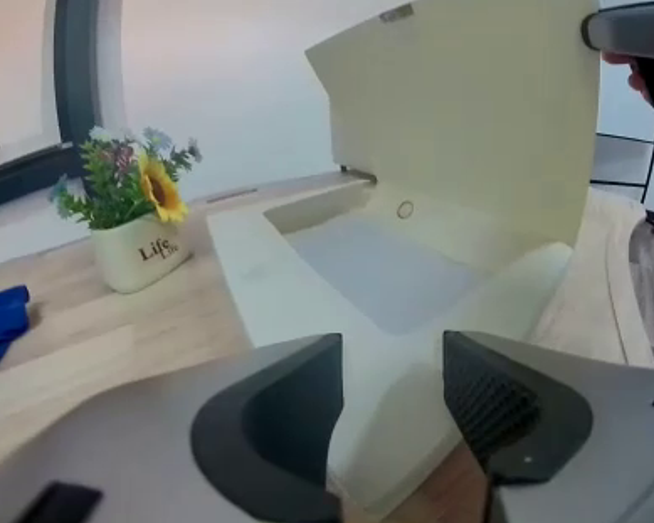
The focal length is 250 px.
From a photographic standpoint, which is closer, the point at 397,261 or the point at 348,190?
the point at 397,261

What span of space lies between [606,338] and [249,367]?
0.864 ft

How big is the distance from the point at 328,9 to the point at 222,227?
1069 millimetres

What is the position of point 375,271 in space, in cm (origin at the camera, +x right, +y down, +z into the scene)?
(5.3, 1.2, 27.9)

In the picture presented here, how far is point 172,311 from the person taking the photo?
0.859 feet

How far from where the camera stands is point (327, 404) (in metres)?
0.10

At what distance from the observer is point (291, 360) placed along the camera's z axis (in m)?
0.09

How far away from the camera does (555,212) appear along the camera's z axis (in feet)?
0.54

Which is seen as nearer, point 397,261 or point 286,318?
point 286,318

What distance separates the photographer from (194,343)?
22.5 centimetres

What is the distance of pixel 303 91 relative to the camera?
0.87 m

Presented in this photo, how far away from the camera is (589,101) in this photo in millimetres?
87

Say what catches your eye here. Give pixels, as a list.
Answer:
- lid [486, 116]

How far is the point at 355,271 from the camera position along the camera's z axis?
284 millimetres

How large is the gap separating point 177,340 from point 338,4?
1.23 metres

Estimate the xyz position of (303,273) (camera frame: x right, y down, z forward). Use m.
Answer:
(-0.017, 0.009, 0.191)

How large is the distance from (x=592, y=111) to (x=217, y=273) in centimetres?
39.6
